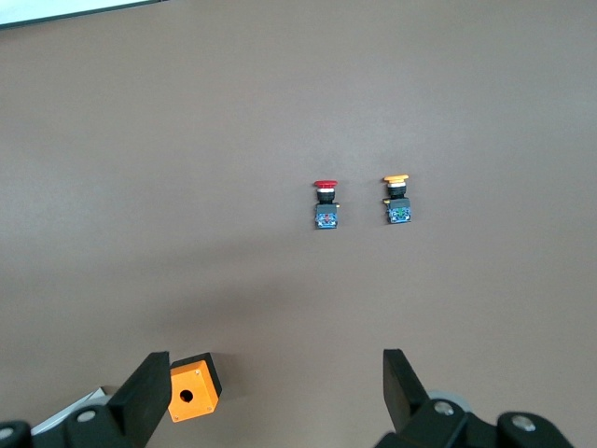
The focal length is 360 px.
A string stretched from the red-capped button at 325,203 to the spot at 499,111 would measure 33 centimeters.
A string stretched from the orange box at 194,387 to the spot at 462,131 would measure 61 centimeters.
A string stretched from the yellow-capped button at 396,198 to the spot at 330,370 would measure 32 centimeters.
A string stretched from the spot at 215,148 to the spot at 583,321 would measure 70 centimeters.
